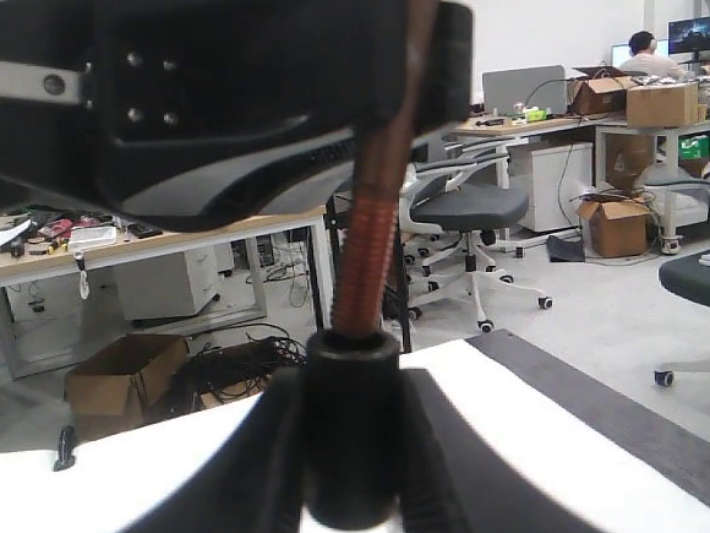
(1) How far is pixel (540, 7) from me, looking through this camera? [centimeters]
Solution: 422.4 cm
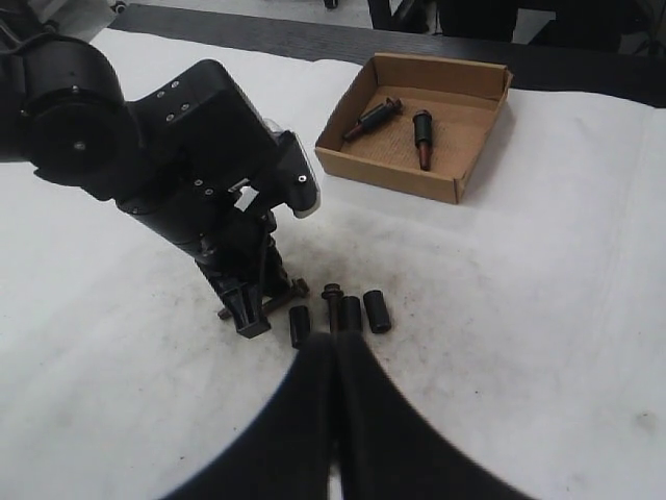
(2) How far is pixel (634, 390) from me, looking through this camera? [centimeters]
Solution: 36.5 cm
